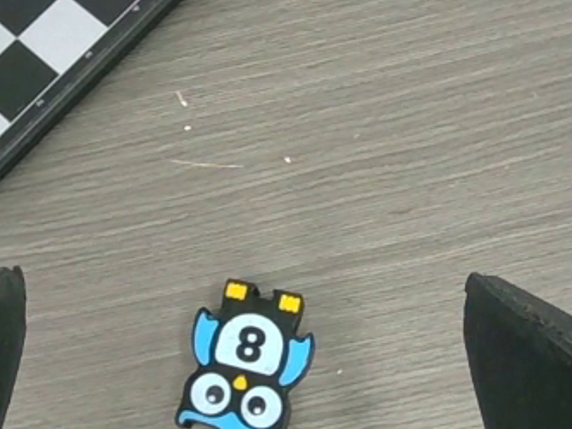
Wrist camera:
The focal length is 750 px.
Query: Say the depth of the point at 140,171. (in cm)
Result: 37.9 cm.
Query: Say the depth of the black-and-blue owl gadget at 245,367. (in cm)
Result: 32.7 cm.
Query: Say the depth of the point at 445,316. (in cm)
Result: 34.7 cm.
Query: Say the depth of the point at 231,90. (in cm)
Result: 39.0 cm.
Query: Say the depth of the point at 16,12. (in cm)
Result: 38.8 cm.
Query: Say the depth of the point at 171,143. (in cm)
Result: 38.3 cm.
